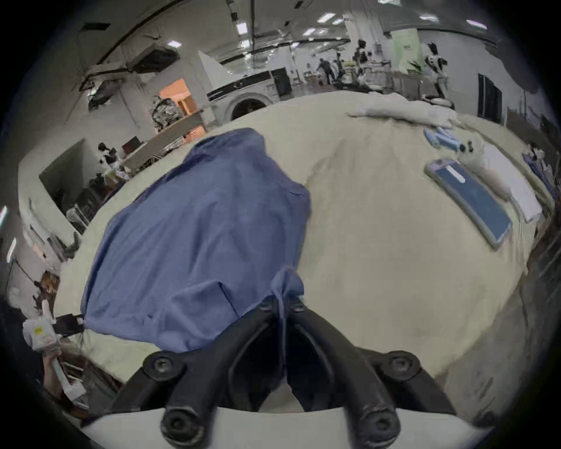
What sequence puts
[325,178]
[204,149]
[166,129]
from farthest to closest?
[166,129], [204,149], [325,178]

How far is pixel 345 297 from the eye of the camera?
126 millimetres

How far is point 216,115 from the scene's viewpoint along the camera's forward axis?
3.978ft

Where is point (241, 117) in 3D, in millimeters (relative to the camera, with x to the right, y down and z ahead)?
(-222, -610, 806)

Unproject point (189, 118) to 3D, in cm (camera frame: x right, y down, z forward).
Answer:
(-68.9, -79.9, 96.5)

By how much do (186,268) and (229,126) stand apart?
0.757 m

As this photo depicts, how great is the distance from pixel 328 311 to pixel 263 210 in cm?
14.5

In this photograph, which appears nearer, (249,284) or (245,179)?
(249,284)

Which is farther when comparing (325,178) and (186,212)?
(186,212)

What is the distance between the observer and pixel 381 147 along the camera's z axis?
23.4 centimetres

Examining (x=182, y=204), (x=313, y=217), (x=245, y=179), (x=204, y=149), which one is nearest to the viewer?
(x=313, y=217)

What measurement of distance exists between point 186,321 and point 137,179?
994mm

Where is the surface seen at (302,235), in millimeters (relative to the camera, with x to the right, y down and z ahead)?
(25, 12, 186)

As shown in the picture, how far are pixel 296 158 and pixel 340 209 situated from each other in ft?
0.472

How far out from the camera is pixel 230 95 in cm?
109.4

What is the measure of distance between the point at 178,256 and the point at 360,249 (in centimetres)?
24.3

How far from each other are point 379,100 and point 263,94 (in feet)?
3.988

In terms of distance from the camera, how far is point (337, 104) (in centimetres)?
49.4

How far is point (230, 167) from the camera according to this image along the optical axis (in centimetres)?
34.1

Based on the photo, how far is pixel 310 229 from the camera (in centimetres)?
18.1

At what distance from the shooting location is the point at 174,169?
1.355 ft

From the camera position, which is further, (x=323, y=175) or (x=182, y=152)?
(x=182, y=152)

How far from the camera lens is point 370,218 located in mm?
160
